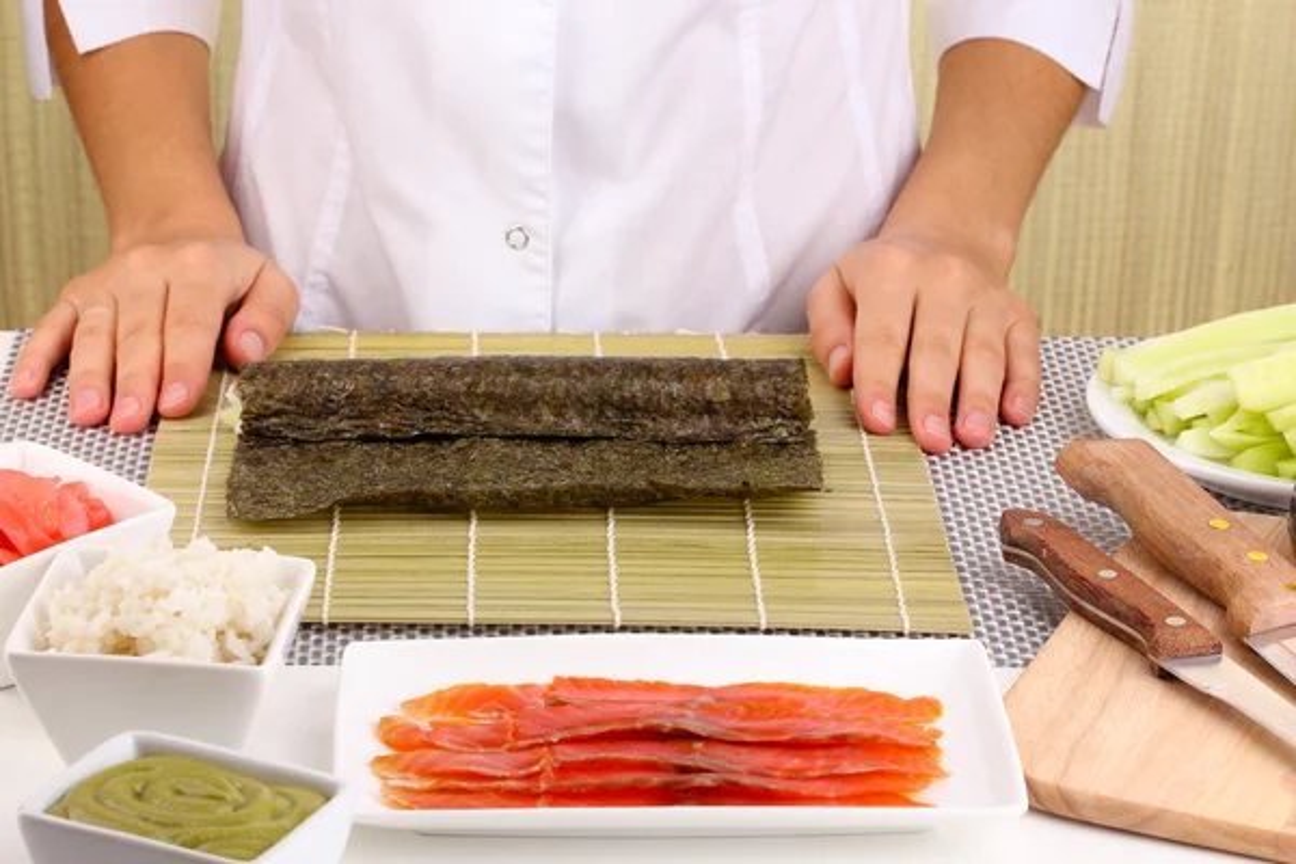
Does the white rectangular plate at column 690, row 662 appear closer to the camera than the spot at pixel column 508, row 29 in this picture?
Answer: yes
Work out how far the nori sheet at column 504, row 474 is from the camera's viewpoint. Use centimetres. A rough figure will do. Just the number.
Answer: 97
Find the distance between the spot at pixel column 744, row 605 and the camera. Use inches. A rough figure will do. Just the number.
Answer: 36
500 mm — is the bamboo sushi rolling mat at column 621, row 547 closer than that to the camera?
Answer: no
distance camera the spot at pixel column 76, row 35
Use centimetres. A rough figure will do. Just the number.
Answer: 119
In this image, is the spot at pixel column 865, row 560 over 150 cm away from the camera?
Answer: no
